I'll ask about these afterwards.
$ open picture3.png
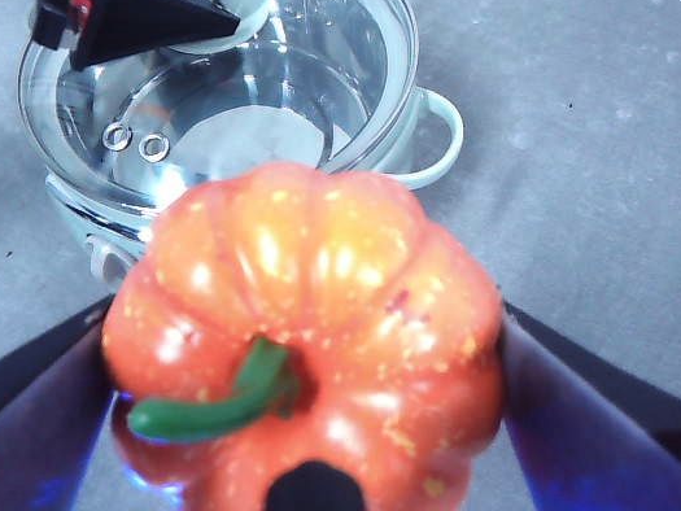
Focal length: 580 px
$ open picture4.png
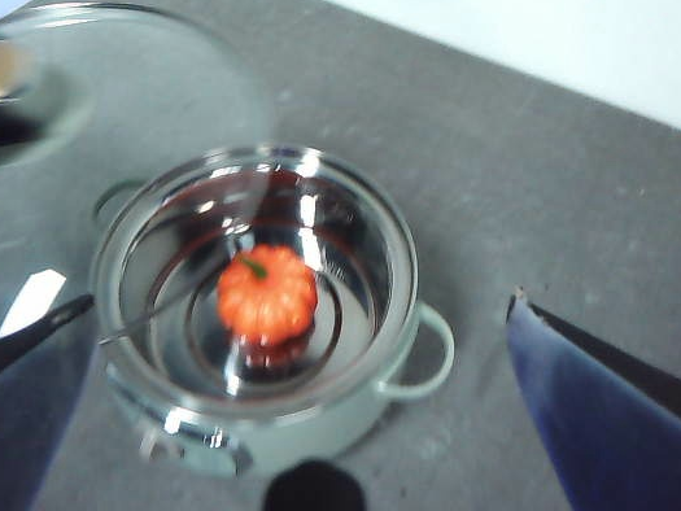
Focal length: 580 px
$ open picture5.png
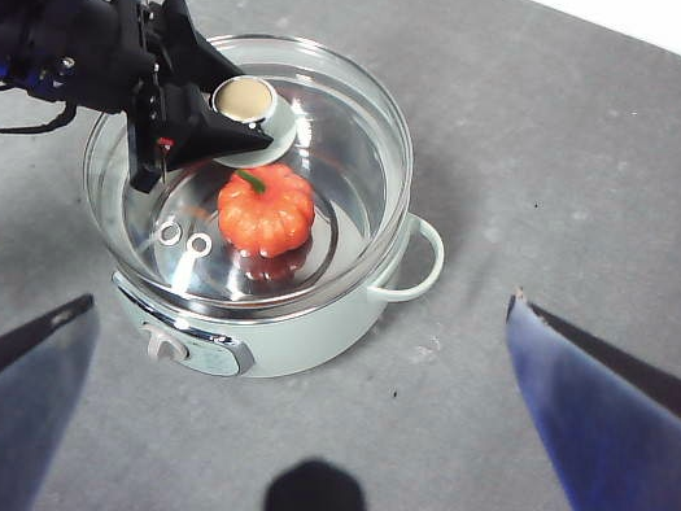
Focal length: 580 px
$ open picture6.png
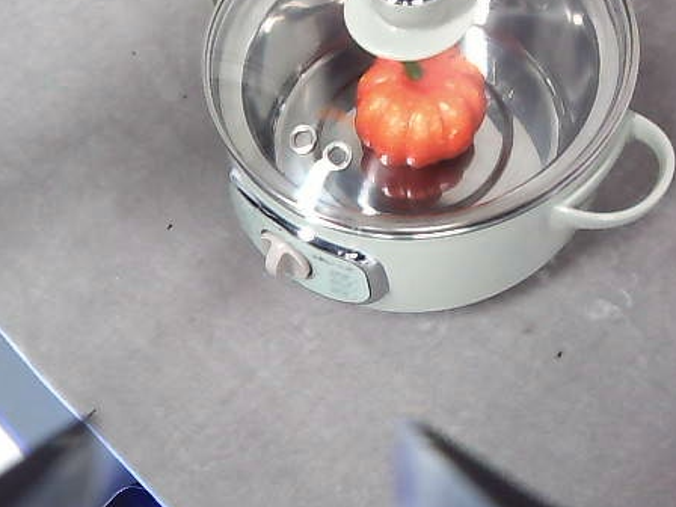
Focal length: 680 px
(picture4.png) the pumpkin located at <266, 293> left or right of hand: left
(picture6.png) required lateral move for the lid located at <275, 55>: right
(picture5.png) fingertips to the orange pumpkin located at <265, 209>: 13 inches
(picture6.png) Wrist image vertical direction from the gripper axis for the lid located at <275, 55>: up
